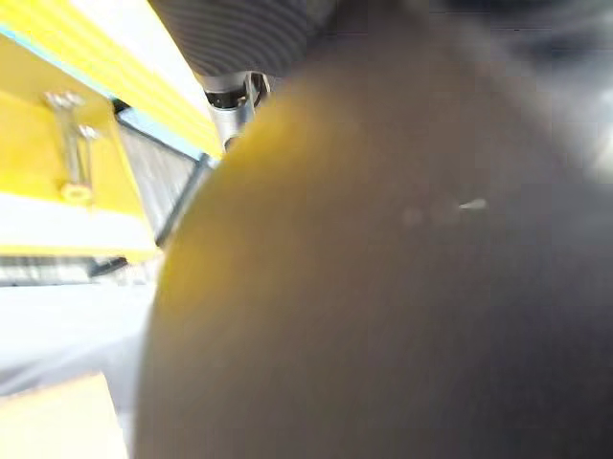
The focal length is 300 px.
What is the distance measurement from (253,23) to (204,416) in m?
0.10

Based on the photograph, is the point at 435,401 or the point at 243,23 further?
the point at 243,23

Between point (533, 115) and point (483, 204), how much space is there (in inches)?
0.72

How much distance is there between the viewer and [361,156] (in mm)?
65

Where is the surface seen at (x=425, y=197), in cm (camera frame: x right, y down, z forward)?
(2.2, -1.0, 5.8)

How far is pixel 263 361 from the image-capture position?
64 millimetres

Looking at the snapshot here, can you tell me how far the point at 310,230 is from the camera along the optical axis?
68mm

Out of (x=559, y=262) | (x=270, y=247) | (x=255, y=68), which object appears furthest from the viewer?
(x=255, y=68)

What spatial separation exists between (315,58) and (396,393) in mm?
77

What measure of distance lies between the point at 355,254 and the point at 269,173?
3.2 centimetres

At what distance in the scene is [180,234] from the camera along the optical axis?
8.9cm

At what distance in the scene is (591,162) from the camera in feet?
0.16

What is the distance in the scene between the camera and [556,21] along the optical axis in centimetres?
5.5

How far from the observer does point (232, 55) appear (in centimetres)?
8.9

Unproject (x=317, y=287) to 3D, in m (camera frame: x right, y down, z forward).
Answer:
(0.001, 0.009, 0.063)

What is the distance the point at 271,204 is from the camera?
2.90 inches

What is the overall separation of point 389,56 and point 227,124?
0.09m

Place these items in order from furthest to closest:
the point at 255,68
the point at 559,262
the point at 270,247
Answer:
the point at 255,68 > the point at 270,247 > the point at 559,262

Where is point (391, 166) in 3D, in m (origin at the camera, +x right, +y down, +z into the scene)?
(0.016, -0.017, 0.062)

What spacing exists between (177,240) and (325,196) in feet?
0.16

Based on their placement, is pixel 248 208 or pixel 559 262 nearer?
pixel 559 262

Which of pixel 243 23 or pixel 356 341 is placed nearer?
pixel 356 341

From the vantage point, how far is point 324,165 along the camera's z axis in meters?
0.07
